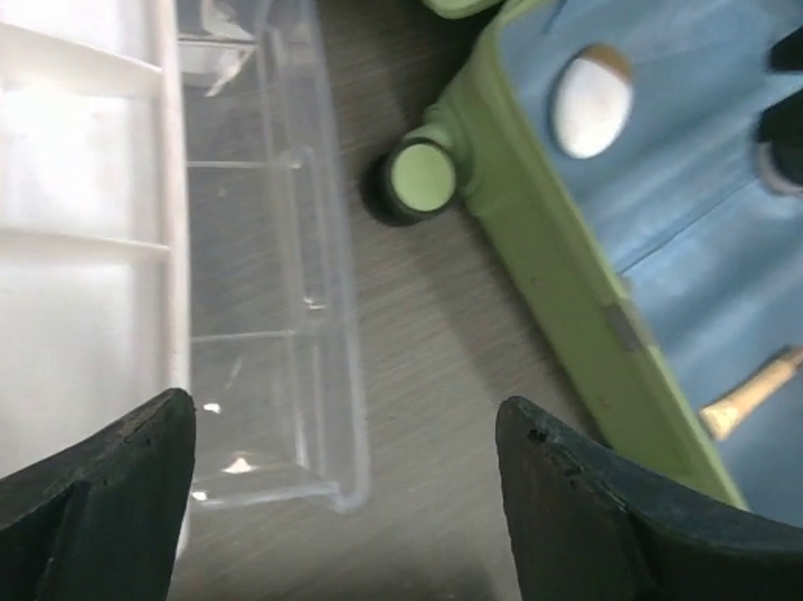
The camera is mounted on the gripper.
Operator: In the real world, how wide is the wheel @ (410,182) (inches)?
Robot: 2.7 in
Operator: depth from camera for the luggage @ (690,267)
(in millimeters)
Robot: 557 mm
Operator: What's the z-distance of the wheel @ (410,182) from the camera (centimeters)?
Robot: 44.8 cm
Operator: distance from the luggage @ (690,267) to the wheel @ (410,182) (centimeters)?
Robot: 27.1 cm
